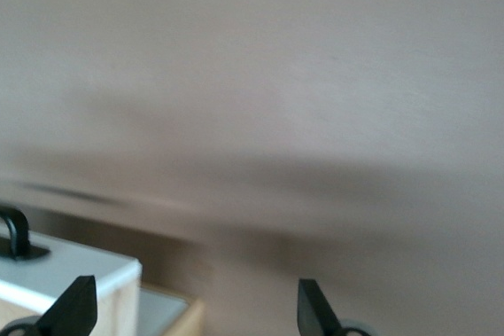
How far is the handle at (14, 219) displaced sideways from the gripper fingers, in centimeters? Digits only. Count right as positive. -14.5
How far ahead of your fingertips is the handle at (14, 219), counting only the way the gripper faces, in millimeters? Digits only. 94
